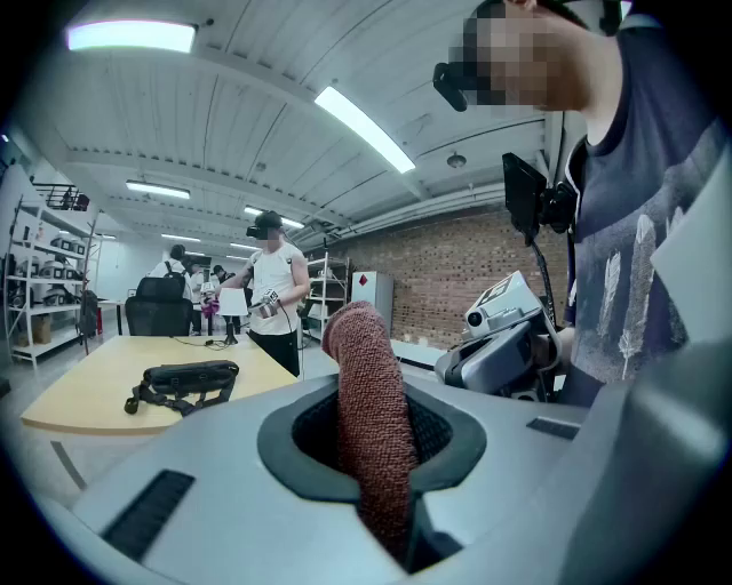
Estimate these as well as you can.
Question: quick q: the spot at pixel [316, 159] under 1 m from the cam? (Y/N)
Answer: N

Question: When you look at this photo, can you tell me which of the two, the cloth near [368, 423] or the spot at pixel [391, 208], is positioned farther away from the camera that took it?
Answer: the spot at pixel [391, 208]

Question: Depth of the spot at pixel [356, 251] minus depth of the spot at pixel [454, 190] (m)?
Answer: 1.49 m

